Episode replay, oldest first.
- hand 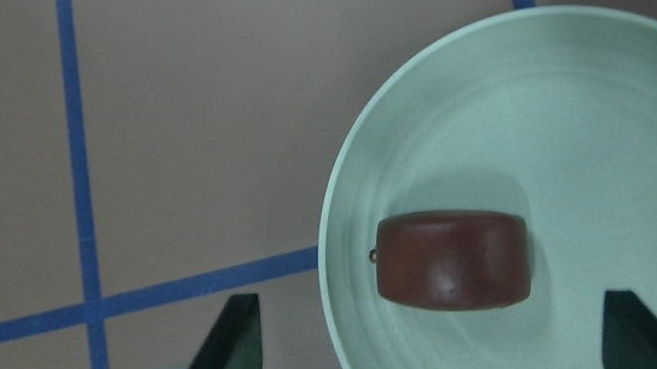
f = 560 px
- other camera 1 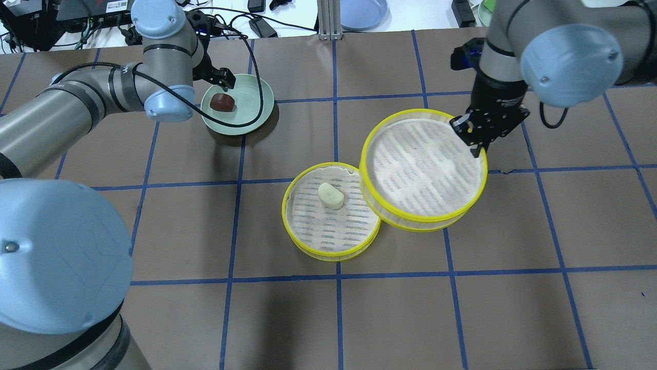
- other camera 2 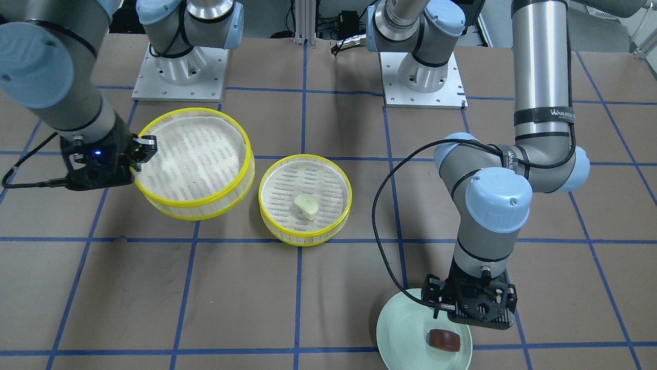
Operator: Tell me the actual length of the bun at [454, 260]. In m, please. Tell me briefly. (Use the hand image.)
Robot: Maybe 0.063 m.
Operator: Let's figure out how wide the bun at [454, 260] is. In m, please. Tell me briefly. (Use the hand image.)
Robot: Around 0.037 m, I'd say.
